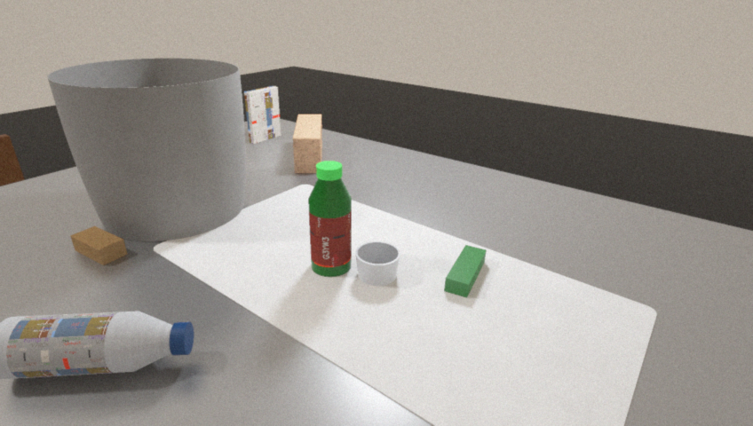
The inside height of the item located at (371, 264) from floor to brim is 1in.
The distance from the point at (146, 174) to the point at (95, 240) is 4in.
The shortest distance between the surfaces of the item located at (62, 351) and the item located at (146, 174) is 8in.
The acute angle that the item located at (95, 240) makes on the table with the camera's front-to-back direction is 60 degrees.
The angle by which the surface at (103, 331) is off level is 28 degrees.
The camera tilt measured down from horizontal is 27 degrees.
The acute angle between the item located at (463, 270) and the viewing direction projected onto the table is 25 degrees.
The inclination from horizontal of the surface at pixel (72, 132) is 88 degrees.
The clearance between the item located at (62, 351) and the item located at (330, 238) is 7in.
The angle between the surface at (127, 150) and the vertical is 2 degrees.
